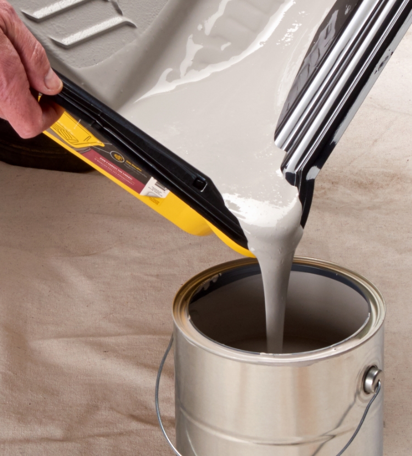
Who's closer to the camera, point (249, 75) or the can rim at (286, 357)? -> can rim at (286, 357)
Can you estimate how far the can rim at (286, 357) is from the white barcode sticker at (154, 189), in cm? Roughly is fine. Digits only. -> 23
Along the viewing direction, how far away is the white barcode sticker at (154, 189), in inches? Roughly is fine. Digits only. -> 30
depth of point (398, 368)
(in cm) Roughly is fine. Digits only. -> 88
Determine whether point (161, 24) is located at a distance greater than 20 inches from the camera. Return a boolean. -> True
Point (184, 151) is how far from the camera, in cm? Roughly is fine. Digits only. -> 70
